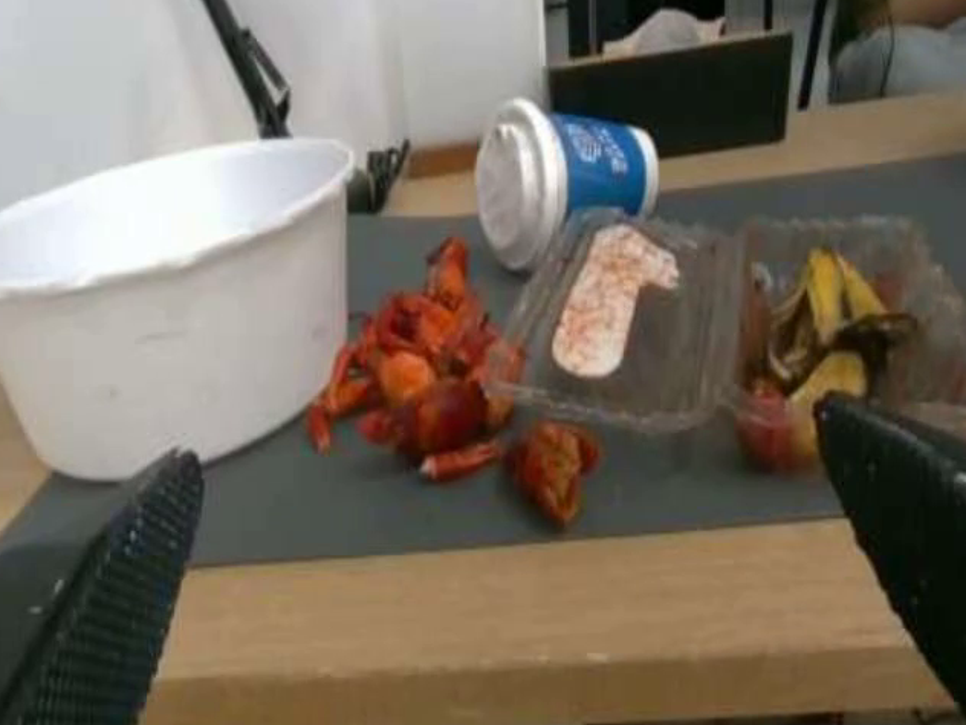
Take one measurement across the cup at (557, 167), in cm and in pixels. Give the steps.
True size: about 12.7 cm
Opposite edges: (477, 207), (639, 128)
Apparent size = sqrt((639 - 477)^2 + (207 - 128)^2) = 180 px
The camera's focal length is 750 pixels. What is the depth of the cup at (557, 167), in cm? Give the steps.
Depth = focal length * true size / apparent size = 750 * 12.7 / 180 = 52.9 cm
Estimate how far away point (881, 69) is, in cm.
138.9
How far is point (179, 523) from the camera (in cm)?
11.1
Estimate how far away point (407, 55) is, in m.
0.78
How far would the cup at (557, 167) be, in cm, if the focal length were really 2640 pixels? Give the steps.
Depth = focal length * true size / apparent size = 2640 * 12.7 / 180 = 186.3 cm
